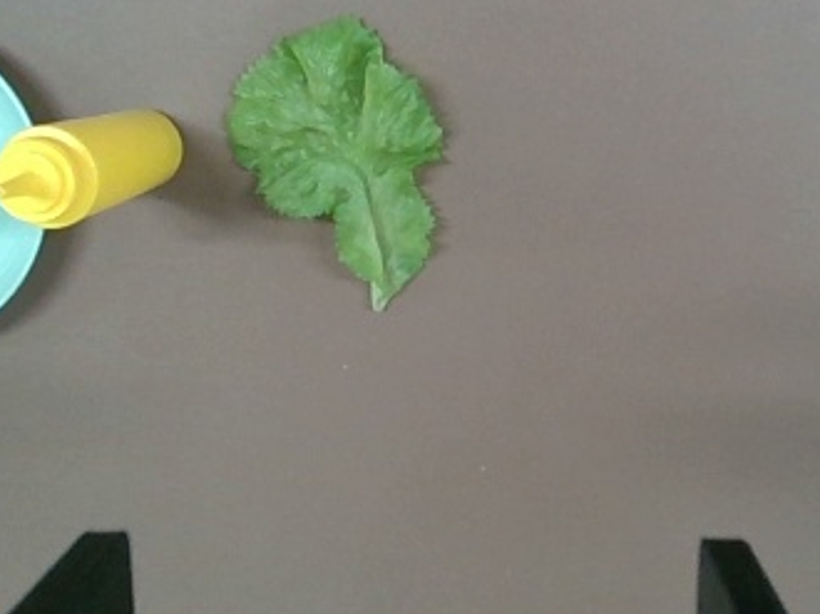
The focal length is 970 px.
Would the NumPy slice img[:, :img.shape[1] // 2] include the yellow squeeze bottle at pixel x=60, y=175?

Yes

Someone behind the camera has a finger on the green lettuce leaf. Should I tell them to slide it right or left to reach the yellow squeeze bottle at pixel x=60, y=175?

Left

If I tell the robot to shift its gripper rightward in the camera frame, will that help it reach the green lettuce leaf?

No

